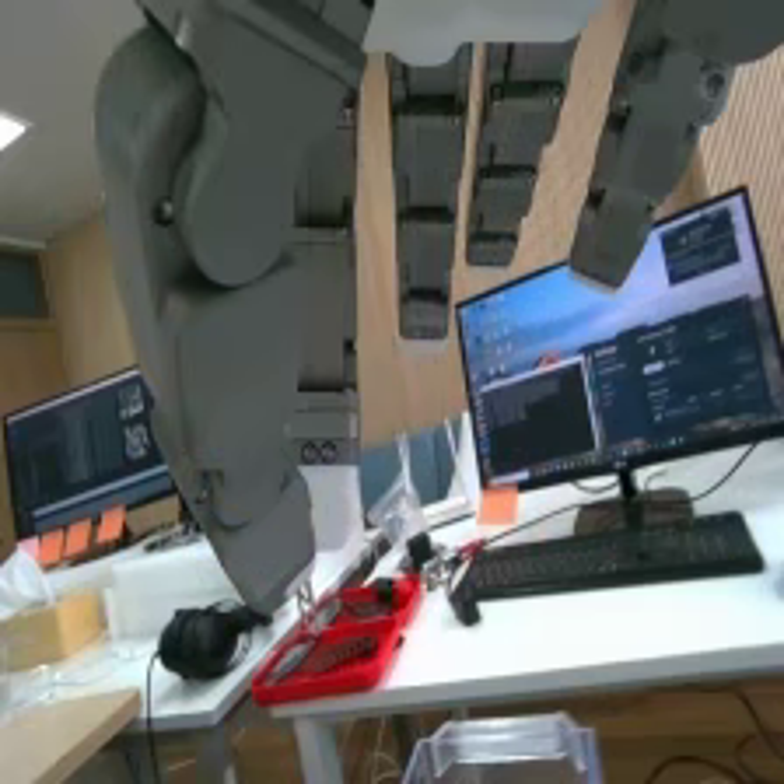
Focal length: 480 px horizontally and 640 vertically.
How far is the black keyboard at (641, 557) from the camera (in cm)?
68.3
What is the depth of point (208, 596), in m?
1.060
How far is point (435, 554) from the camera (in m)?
1.012
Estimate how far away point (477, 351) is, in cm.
102.6
